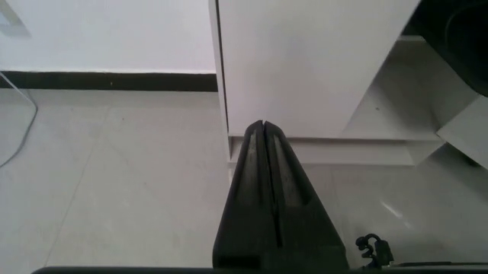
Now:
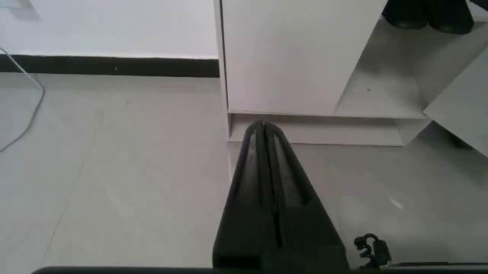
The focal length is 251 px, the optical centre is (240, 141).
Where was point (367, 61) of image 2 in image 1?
[375, 77]
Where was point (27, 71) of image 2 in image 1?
[19, 87]
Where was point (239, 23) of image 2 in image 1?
[238, 50]
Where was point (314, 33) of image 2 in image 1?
[321, 59]
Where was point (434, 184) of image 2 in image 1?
[447, 208]
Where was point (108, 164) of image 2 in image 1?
[102, 187]
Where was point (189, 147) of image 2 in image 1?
[187, 168]
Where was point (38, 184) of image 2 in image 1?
[28, 210]
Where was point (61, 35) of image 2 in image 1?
[53, 51]
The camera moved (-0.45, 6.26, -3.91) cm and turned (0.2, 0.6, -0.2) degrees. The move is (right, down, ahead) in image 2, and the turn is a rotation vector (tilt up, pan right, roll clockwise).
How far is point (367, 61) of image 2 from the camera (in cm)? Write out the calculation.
Match in image 1: (375, 77)
Lens distortion: small
Without the rotation = (375, 77) rotated by (-0.2, -0.6, 0.2) degrees = (372, 79)
Parallax in y = 79 - 61 = 18 px
Pixels from centre = 79 - 141 = -62 px
Depth = (focal length * move down - pixels from centre * move ahead) / parallax = (251 * 6.26 - (-62) * (-3.91)) / 18 = (1571.26 - 242.42) / 18 = 1328.84 / 18 = 73.8 cm
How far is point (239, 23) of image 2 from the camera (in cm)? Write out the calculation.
Match in image 1: (238, 50)
Lens distortion: small
Without the rotation = (238, 50) rotated by (-0.2, -0.6, 0.2) degrees = (236, 51)
Parallax in y = 51 - 23 = 28 px
Pixels from centre = 51 - 141 = -90 px
Depth = (focal length * move down - pixels from centre * move ahead) / parallax = (251 * 6.26 - (-90) * (-3.91)) / 28 = (1571.26 - 351.9) / 28 = 1219.36 / 28 = 43.5 cm
